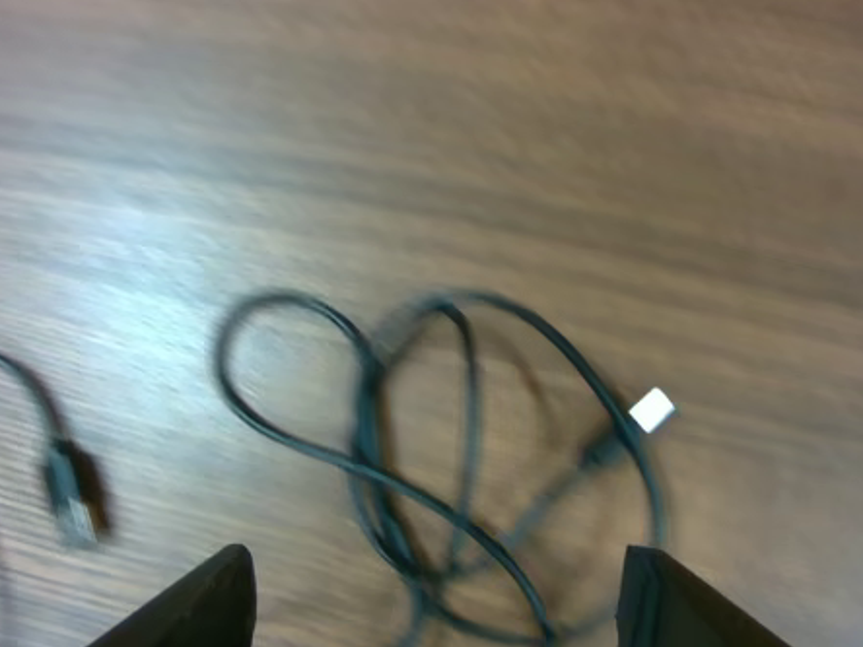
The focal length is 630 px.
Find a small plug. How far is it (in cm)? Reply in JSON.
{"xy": [70, 475], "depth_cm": 19.4}
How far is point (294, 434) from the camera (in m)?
0.201
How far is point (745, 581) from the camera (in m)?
0.187
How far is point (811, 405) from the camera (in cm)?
19.5
